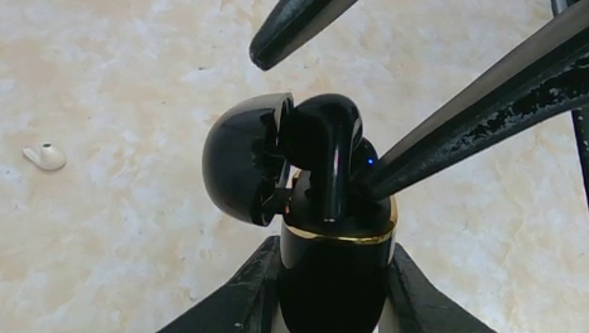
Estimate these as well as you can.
(1) Quick one: depth of point x=107, y=189? No need to be exact.
Solution: 38 centimetres
(2) Give me the depth of point x=225, y=250. No need to be exact.
Solution: 36 centimetres
(3) Can you tell how much farther the camera is from point x=91, y=216 than from point x=357, y=140? No need to be exact.
Solution: 26 centimetres
(4) So how far away from us is point x=42, y=126 in this picture? No need to be exact.
Solution: 41 centimetres
